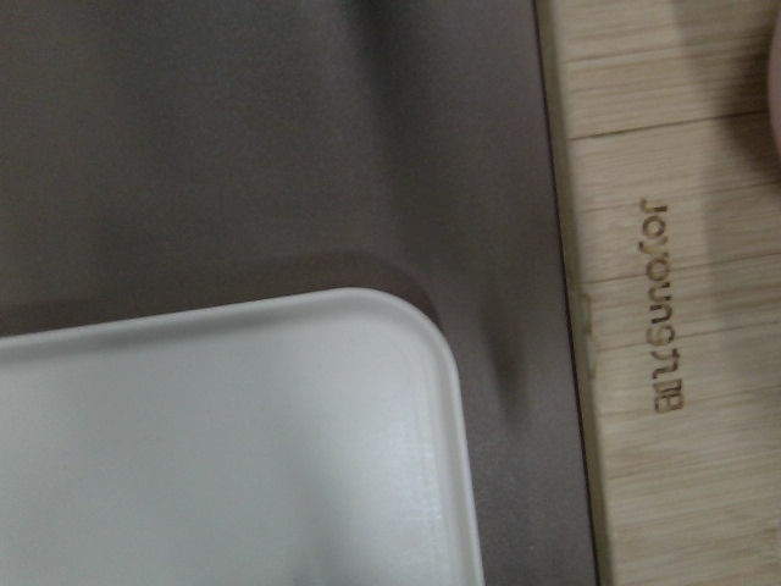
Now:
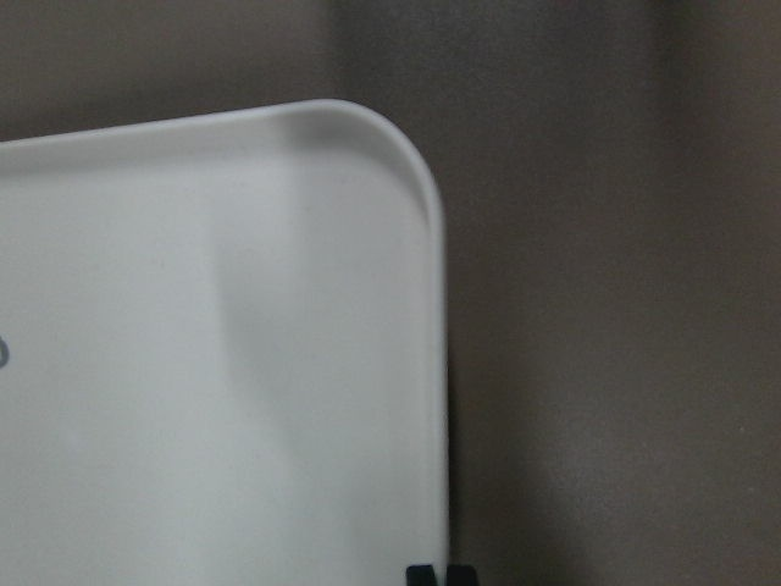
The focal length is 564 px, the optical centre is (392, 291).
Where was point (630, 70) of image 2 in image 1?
[355, 173]
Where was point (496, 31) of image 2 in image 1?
[188, 134]
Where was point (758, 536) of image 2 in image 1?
out of view
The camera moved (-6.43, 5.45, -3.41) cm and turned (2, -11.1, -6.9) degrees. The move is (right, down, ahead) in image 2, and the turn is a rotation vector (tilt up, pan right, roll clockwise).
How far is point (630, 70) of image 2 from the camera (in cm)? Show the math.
In image 1: (355, 173)
Lens distortion: small
Corrected for the turn = (355, 173) rotated by (-2, 11.1, 6.9) degrees = (478, 196)
Disparity in x = 478 - 630 = -152 px
Pixels from centre = 478 - 392 = 86 px
Depth = (focal length * move right - pixels from centre * move ahead) / disparity = (564 * (-6.43) - 86 * (-3.41)) / (-152) = (-3626.52 - (-293.26)) / (-152) = -3333.26 / (-152) = 21.9 cm
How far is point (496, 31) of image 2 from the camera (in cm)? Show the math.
In image 1: (188, 134)
Lens distortion: small
Corrected for the turn = (188, 134) rotated by (-2, 11.1, 6.9) degrees = (324, 146)
Disparity in x = 324 - 496 = -172 px
Pixels from centre = 324 - 392 = -68 px
Depth = (focal length * move right - pixels from centre * move ahead) / disparity = (564 * (-6.43) - (-68) * (-3.41)) / (-172) = (-3626.52 - 231.88) / (-172) = -3858.4 / (-172) = 22.4 cm
